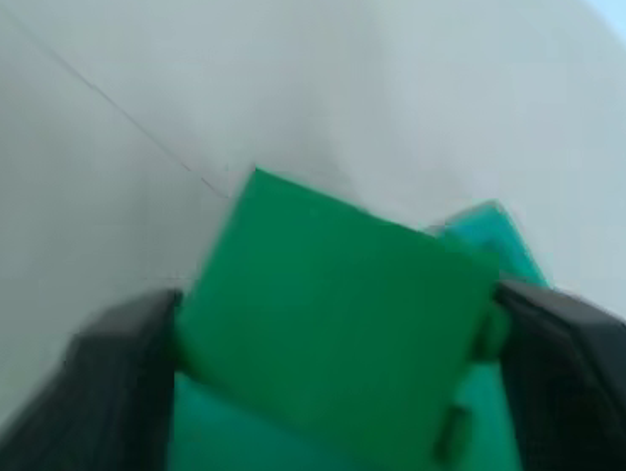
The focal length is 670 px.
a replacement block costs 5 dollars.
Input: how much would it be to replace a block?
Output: 5 dollars
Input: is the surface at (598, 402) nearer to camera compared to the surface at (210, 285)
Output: yes
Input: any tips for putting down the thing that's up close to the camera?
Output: lower it gently, then let go
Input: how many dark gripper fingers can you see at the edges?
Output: there are two, one on each side.
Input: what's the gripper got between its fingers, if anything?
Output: it looks like it's holding a green block.
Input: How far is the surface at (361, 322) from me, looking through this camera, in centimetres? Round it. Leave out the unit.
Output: 9
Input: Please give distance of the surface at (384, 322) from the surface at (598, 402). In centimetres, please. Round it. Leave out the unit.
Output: 3
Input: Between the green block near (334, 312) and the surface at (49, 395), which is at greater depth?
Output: green block near (334, 312)
